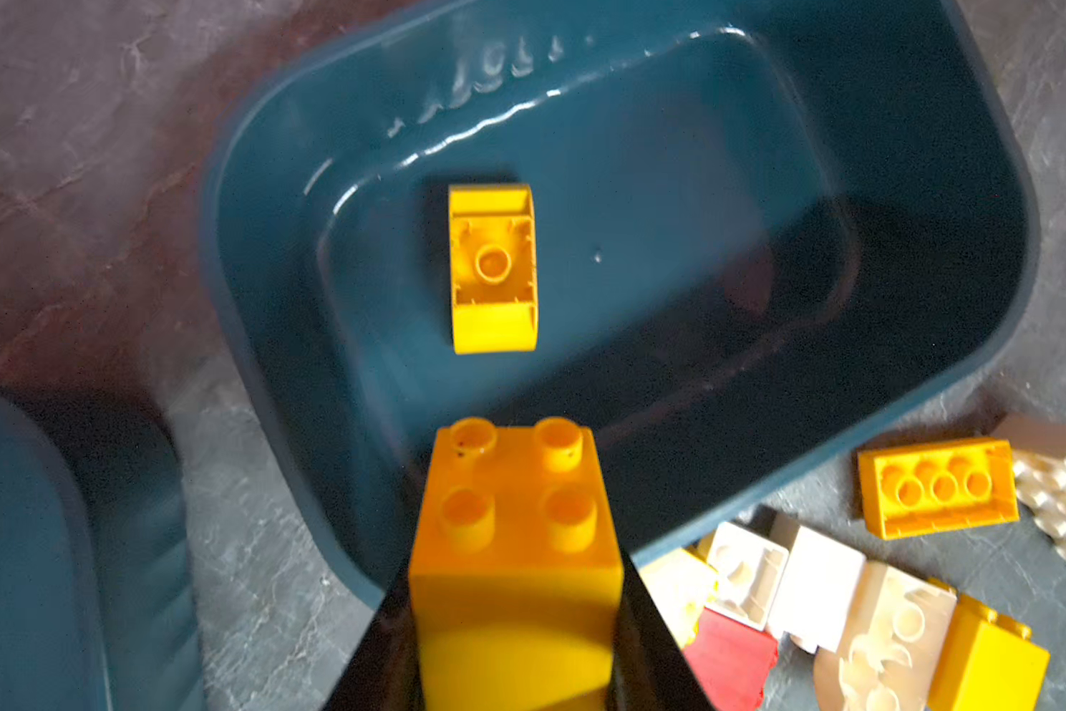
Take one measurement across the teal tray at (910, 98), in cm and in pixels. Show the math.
True span ~ 24.3 cm
Opposite edges: (253, 404), (991, 85)
Apparent span = sqrt((991 - 253)**2 + (404 - 85)**2) = 804 px
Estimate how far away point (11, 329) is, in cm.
18.6
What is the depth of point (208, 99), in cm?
19.7
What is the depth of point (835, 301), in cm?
21.1
